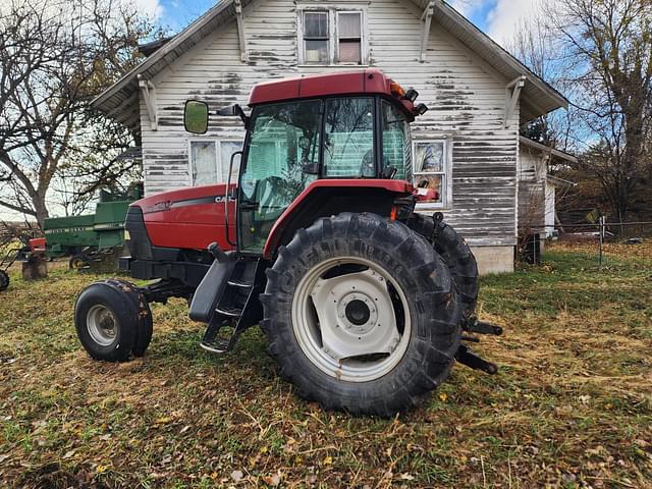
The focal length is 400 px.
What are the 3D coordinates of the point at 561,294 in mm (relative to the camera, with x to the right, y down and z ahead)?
(3692, 789, 6199)

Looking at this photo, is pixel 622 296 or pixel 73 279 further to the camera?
pixel 73 279

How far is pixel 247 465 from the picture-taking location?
214 cm

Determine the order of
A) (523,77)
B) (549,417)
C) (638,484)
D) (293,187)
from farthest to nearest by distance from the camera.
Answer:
(523,77), (293,187), (549,417), (638,484)

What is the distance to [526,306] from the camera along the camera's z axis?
5625mm

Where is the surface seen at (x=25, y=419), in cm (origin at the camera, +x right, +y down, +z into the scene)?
(-206, 120, 272)

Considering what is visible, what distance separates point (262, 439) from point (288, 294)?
34.6 inches

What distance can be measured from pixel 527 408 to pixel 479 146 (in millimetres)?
6869

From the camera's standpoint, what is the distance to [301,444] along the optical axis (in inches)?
89.7

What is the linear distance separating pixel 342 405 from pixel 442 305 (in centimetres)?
91

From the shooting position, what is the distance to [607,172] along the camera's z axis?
61.7ft

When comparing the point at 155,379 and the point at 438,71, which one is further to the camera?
the point at 438,71

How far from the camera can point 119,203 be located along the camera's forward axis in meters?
10.9

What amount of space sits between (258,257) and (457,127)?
260 inches

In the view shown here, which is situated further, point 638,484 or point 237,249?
point 237,249

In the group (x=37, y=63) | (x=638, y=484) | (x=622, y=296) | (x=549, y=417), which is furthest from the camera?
(x=37, y=63)

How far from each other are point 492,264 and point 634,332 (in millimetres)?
4464

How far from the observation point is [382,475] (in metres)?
2.02

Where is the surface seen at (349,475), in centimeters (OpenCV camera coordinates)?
(12, 119, 204)

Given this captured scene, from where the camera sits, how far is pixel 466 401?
2.70 meters

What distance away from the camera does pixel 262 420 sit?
2.53 meters

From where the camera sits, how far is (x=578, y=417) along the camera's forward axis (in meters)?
2.48

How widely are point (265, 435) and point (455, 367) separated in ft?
5.53
